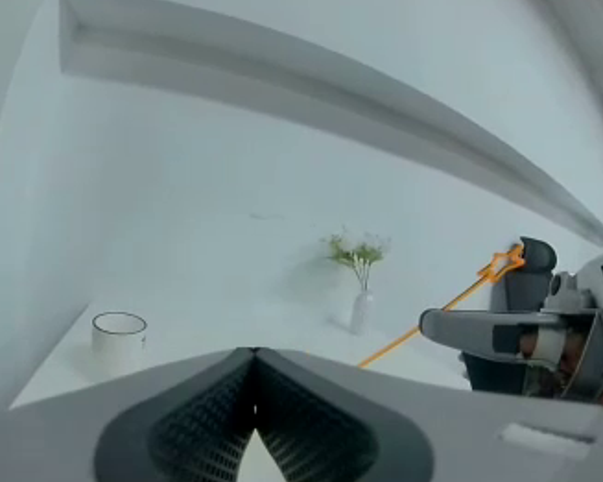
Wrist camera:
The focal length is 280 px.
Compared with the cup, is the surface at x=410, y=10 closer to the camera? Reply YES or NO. NO
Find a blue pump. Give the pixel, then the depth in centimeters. No blue pump in view, so I can't say.
